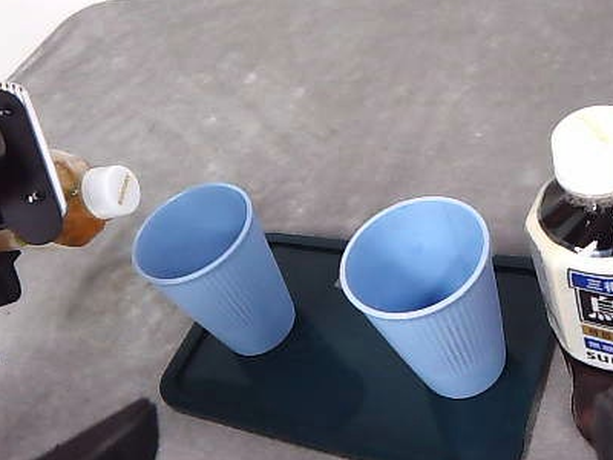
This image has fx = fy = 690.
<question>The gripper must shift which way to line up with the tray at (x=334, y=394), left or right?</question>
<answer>left</answer>
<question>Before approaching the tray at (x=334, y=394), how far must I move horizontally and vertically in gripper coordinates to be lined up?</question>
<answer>2.7 cm to the left / 17.7 cm down</answer>
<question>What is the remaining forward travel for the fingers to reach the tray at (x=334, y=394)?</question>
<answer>28.1 cm</answer>
